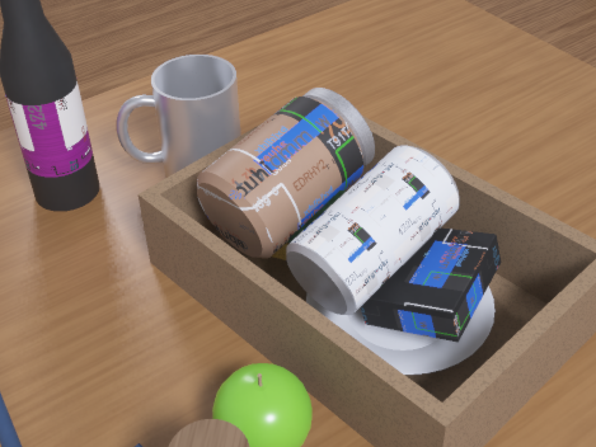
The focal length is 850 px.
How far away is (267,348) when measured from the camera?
62.2 cm

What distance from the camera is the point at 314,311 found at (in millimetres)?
565

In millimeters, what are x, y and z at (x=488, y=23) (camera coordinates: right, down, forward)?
(224, -235, 996)

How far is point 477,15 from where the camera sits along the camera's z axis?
1.010m

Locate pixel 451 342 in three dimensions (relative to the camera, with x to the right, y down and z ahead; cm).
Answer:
(11.2, 8.6, 62.3)

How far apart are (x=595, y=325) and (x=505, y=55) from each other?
40.4cm

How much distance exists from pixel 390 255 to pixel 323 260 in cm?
5.1

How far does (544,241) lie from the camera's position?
0.632m

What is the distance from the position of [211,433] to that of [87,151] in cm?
34.7

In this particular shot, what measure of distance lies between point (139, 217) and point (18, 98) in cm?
14.8

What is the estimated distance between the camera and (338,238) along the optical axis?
1.887ft

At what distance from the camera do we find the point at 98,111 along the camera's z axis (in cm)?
87.7

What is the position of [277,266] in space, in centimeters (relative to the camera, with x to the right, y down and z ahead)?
(-1.7, 3.5, 69.9)

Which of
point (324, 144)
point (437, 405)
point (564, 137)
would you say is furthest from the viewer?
point (564, 137)

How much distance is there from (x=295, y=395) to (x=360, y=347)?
51mm

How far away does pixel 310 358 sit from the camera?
580mm

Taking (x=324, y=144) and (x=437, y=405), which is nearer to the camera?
(x=437, y=405)

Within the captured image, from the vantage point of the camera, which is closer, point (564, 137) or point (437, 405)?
point (437, 405)

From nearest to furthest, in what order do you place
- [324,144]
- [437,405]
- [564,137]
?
[437,405] < [324,144] < [564,137]

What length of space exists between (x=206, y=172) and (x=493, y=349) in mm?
250

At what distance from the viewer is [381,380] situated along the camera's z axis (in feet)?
1.720

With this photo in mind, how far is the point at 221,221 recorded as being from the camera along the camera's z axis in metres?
0.659
